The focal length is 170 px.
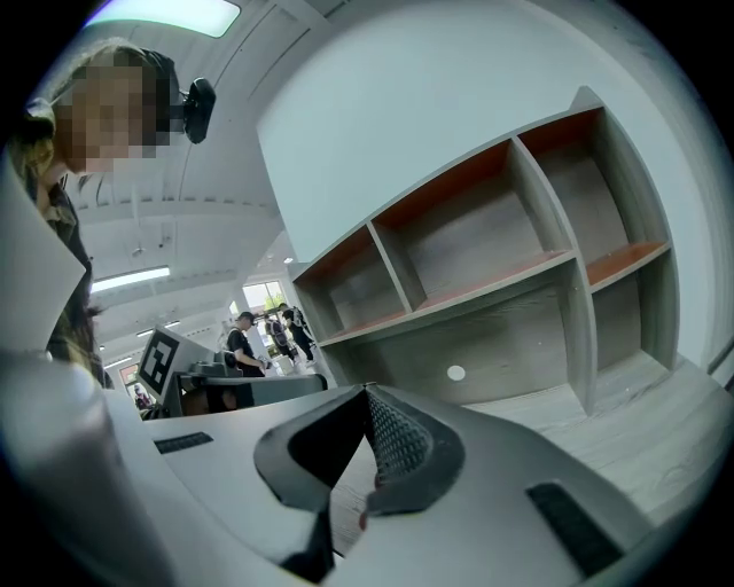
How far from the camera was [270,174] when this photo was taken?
0.690 metres

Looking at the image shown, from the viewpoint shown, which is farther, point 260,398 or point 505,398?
point 505,398

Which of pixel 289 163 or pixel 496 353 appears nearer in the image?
pixel 496 353

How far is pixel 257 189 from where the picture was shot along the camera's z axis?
68.91 inches

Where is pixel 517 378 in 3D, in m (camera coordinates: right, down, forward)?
(0.393, 0.213, 0.346)

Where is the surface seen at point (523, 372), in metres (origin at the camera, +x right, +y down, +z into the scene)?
(0.401, 0.191, 0.337)

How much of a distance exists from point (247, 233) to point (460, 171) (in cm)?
292.6

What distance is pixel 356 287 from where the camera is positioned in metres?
0.551

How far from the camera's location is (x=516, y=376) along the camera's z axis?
0.348m

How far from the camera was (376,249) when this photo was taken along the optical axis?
19.26 inches

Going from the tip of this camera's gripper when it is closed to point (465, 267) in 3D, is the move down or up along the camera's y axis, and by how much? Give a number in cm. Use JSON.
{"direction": "up", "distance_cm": 12.5}

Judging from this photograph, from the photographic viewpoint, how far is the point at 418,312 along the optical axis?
0.322m

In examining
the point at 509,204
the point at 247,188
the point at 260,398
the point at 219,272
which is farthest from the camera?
the point at 219,272

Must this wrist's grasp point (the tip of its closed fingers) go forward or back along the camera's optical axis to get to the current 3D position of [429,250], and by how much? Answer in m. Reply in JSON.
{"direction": "forward", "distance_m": 0.310}

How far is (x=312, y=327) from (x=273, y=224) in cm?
254.3

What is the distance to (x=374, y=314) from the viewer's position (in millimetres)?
537

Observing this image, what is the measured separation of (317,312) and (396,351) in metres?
0.277

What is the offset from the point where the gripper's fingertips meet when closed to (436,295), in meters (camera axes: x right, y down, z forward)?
(0.184, -0.060, 0.323)

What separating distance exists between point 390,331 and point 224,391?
431 mm

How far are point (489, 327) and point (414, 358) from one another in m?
0.227

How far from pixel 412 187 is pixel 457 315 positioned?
0.998 ft

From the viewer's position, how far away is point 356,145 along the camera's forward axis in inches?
17.60

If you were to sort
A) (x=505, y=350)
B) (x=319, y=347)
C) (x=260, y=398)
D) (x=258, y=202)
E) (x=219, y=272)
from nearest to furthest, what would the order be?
(x=260, y=398) → (x=505, y=350) → (x=319, y=347) → (x=258, y=202) → (x=219, y=272)

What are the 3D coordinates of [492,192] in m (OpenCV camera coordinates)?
(0.283, -0.240, 0.307)

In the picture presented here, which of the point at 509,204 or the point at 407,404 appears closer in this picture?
the point at 407,404

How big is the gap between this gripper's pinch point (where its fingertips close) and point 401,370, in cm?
47.2

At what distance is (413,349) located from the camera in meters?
0.491
